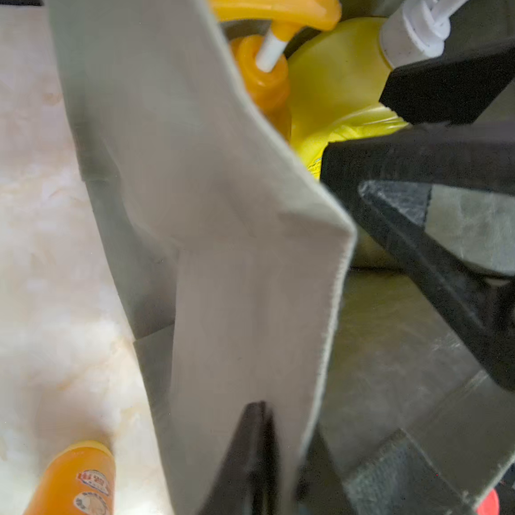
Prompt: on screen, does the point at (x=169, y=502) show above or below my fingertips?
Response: Below.

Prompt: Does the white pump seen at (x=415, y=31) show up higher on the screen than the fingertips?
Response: Yes.

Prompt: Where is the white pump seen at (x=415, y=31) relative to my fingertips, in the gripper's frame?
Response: Right by 8.0 cm / up by 11.5 cm / forward by 14.1 cm.

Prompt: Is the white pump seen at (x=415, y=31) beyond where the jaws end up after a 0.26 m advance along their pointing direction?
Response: No.

